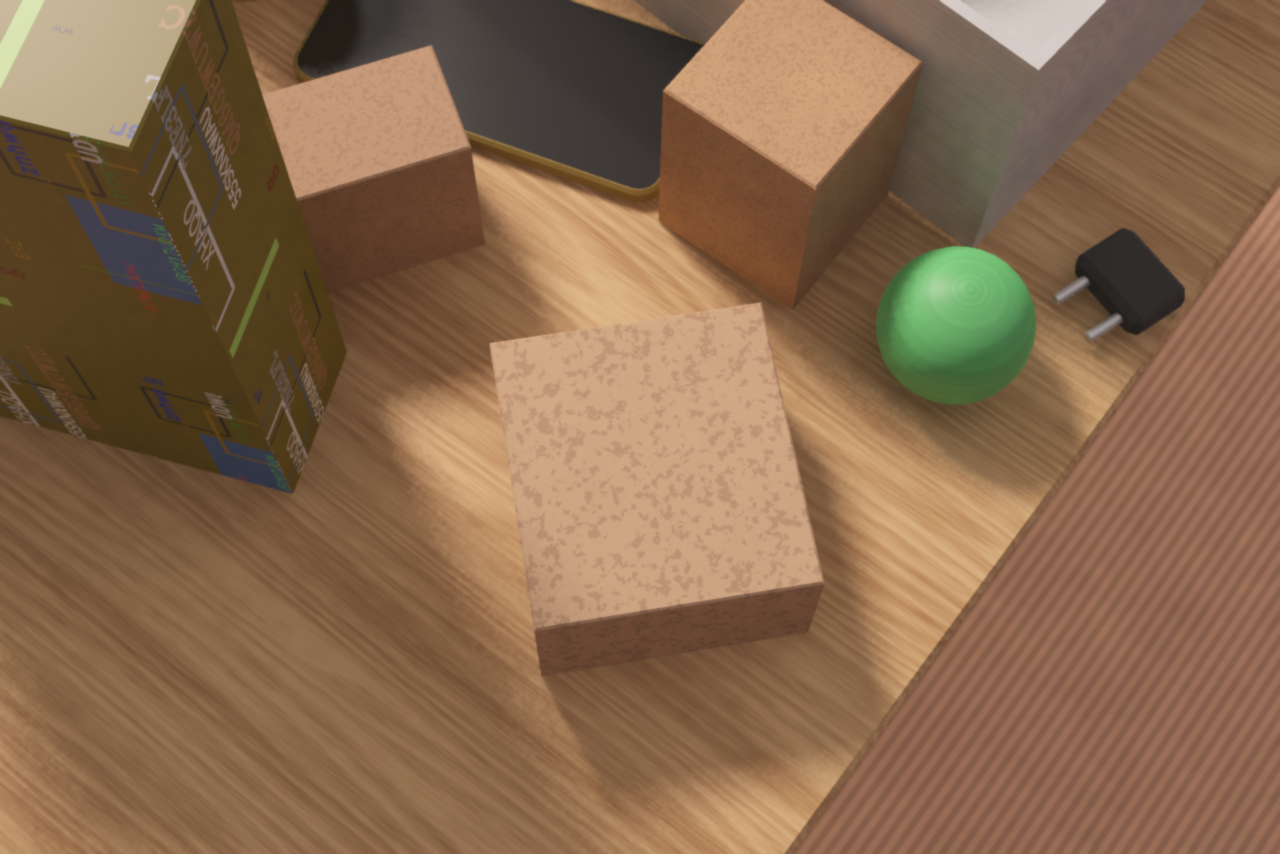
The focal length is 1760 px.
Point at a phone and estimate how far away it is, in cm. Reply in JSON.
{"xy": [526, 78], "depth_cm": 69.8}
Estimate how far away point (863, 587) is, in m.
0.623
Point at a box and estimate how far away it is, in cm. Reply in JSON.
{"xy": [379, 167], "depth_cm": 60.9}
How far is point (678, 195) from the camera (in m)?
0.653
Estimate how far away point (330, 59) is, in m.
0.700
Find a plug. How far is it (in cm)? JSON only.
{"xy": [1125, 284], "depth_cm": 65.7}
